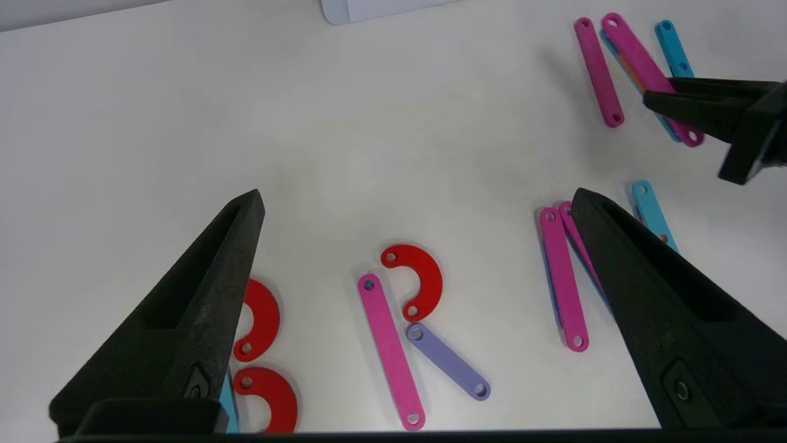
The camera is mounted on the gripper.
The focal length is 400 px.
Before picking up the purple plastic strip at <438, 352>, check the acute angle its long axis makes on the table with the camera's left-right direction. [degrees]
Approx. 41°

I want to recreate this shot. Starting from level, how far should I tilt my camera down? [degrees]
Approx. 76°

